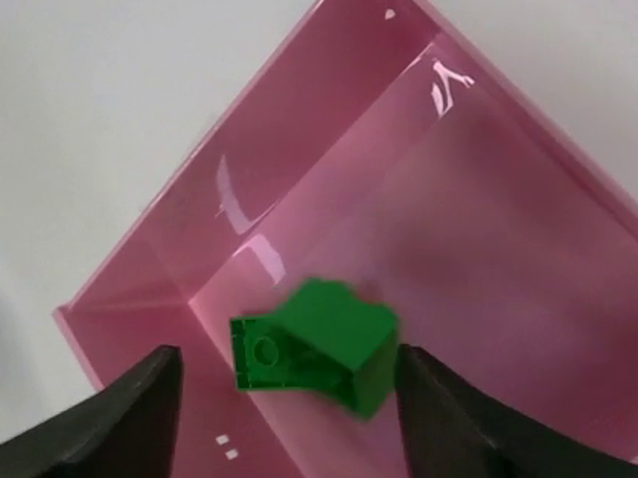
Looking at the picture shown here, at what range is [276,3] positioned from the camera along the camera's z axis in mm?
270

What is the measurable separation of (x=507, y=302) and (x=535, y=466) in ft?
0.481

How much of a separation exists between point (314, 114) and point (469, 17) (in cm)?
7.0

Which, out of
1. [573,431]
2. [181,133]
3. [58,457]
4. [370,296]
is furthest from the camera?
[181,133]

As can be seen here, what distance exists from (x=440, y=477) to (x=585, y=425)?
119mm

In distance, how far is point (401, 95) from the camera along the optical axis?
0.237m

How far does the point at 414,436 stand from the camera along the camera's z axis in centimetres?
12.6

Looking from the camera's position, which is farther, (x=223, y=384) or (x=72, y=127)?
(x=72, y=127)

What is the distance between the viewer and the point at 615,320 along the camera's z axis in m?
0.199

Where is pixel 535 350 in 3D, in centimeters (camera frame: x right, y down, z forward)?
(7.5, 3.9, 21.0)

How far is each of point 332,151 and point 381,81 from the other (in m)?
0.034

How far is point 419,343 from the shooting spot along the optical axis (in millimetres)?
229

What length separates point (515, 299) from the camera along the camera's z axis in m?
0.214

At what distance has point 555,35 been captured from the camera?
217 mm

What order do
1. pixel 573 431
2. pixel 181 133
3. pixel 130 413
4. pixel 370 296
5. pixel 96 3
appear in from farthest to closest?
pixel 96 3 > pixel 181 133 > pixel 370 296 > pixel 573 431 > pixel 130 413

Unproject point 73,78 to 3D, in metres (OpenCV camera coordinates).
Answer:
(-0.134, -0.087, 0.326)

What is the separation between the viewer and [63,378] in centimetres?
31.8

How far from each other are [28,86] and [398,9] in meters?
0.240

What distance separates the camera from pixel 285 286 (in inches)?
10.08

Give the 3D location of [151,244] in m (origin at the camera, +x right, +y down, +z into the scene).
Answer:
(-0.062, 0.002, 0.221)

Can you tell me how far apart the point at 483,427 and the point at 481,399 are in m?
0.015

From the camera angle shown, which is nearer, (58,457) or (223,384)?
(58,457)

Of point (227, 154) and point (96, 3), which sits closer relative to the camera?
point (227, 154)
